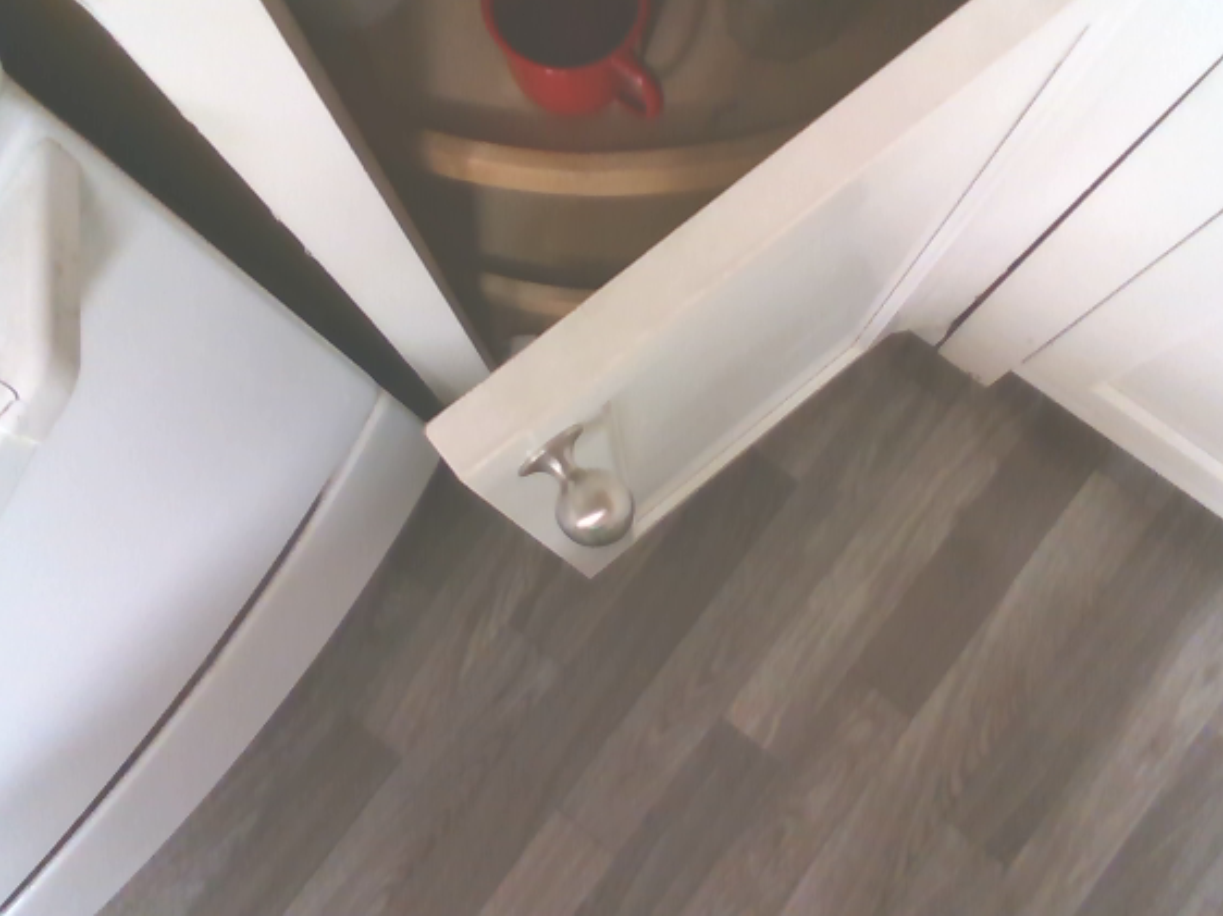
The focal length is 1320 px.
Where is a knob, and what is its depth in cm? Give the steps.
Pixel: (597, 501)
Opposite edges: (556, 511), (608, 472)
Apparent size = √((608 − 556)² + (511 − 472)²) = 65 px
Physical size ≈ 2.1 cm
Depth = focal length × physical size ÷ apparent size = 1320 × 2.1 ÷ 65 = 42.6 cm
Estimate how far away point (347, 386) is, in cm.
81.1
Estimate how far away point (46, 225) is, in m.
0.503
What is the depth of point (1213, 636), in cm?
111.9
